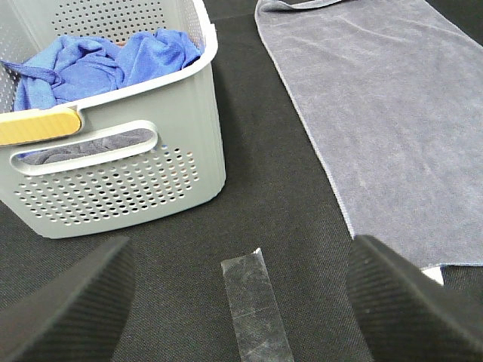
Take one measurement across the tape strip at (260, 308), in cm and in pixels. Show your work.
True span ~ 4.3 cm
Edge pixels: (232, 317), (277, 304)
Span in the image = sqrt((277 - 232)**2 + (317 - 304)**2) = 47 px
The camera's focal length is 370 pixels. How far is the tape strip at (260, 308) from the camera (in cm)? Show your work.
Depth = focal length * true span / span in the image = 370 * 4.3 / 47 = 33.9 cm
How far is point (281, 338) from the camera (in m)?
0.333
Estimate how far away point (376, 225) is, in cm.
39.7
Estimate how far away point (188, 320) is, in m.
0.351
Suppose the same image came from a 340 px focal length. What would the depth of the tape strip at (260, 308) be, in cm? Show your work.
Depth = focal length * true span / span in the image = 340 * 4.3 / 47 = 31.1 cm
